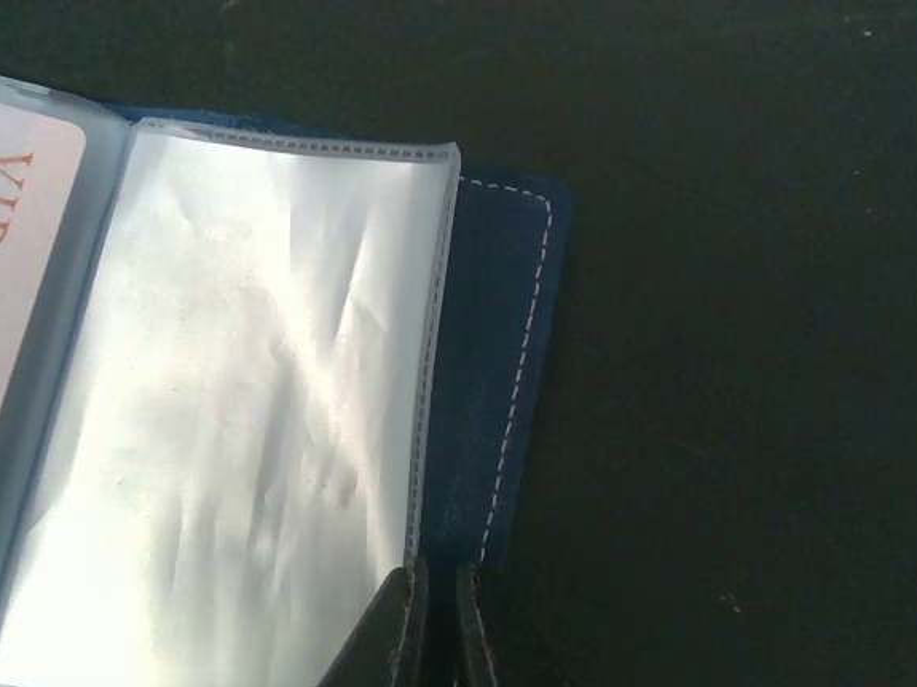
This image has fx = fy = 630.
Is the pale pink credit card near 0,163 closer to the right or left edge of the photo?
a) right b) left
b
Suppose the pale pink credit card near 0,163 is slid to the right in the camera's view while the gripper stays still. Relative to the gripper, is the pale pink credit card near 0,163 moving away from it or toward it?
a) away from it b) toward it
b
